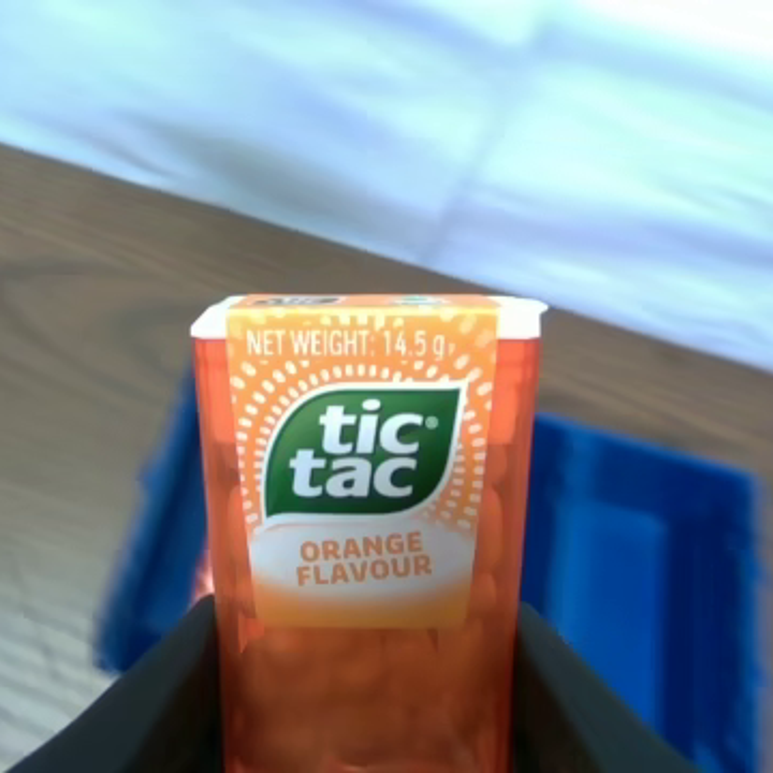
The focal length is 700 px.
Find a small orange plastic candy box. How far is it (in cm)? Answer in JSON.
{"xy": [363, 389], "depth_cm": 7.5}
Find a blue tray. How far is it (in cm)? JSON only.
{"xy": [640, 529], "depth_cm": 39.6}
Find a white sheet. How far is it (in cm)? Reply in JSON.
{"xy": [746, 172], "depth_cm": 34.3}
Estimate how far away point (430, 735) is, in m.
0.080
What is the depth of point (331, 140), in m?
0.380
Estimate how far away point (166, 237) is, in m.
0.446
